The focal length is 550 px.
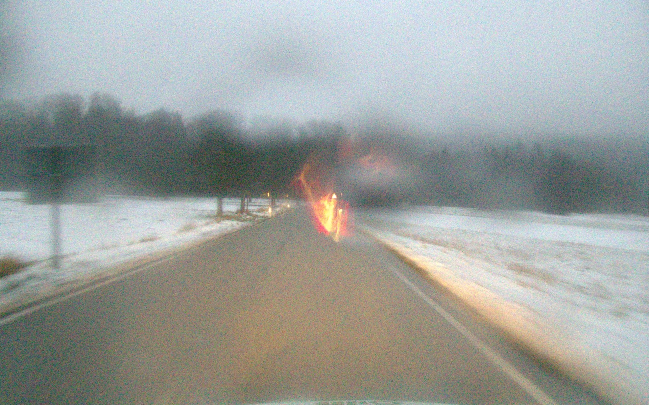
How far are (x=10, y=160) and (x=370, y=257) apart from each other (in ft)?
30.9

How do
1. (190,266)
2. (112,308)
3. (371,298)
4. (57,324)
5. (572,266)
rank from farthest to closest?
(572,266), (190,266), (371,298), (112,308), (57,324)

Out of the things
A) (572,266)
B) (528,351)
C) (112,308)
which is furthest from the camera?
(572,266)

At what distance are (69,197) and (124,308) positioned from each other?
25.7 feet

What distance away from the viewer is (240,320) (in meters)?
7.12

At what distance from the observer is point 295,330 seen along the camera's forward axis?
6614mm

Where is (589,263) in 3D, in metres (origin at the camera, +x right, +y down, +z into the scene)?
(10.65, 2.50, 22.35)

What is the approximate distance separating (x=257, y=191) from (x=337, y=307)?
4393cm

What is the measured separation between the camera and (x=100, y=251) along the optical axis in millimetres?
17845

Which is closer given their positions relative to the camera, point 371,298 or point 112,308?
point 112,308

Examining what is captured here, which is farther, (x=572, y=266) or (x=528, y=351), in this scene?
(x=572, y=266)

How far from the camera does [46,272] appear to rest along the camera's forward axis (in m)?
13.8

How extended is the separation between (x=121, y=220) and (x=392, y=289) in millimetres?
28817

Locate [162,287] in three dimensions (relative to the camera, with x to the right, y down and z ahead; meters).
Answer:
(-3.00, 1.51, 9.77)

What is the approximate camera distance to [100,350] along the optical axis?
18.8 ft

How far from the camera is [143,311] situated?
7.62 meters

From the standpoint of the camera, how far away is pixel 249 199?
173 ft

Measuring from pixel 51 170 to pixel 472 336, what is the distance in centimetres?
1236

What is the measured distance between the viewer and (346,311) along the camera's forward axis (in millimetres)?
7795

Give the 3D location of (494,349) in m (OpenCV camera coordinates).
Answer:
(1.76, 1.54, 5.86)

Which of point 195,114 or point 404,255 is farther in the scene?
point 195,114

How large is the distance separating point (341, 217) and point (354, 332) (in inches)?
1802

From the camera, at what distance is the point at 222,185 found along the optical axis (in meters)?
42.8
